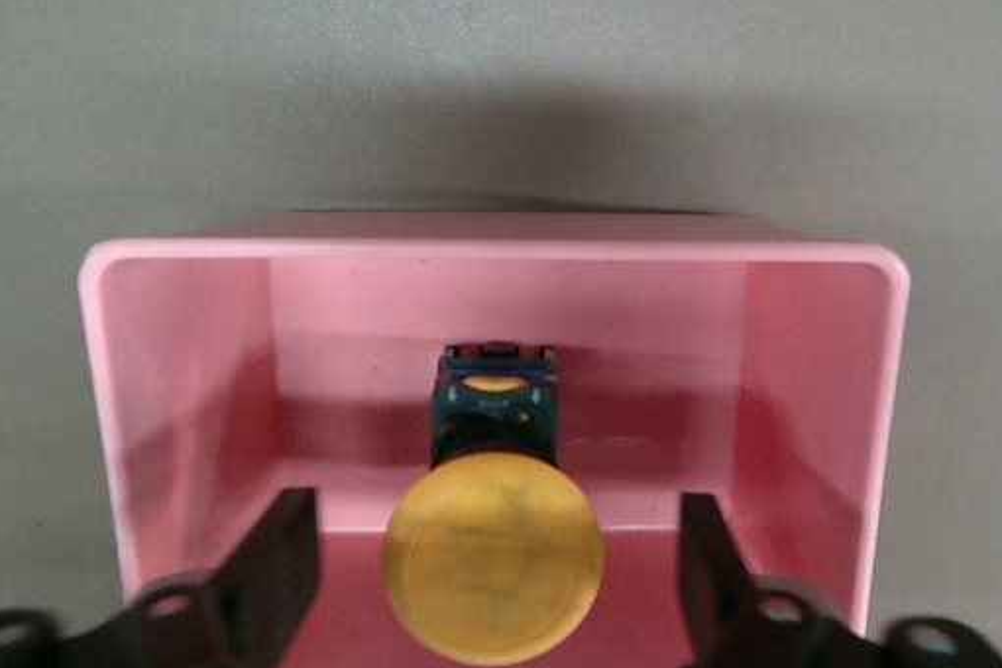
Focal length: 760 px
Operator: To pick up the yellow-orange mushroom-cap button, how wide is it across?
1: 3.8 centimeters
2: 7.7 centimeters
3: 1.9 centimeters
Robot: 1
Operator: The pink plastic tray — depth?
1: 9.1 centimeters
2: 16.7 centimeters
3: 4.9 centimeters
4: 30.6 centimeters
Robot: 2
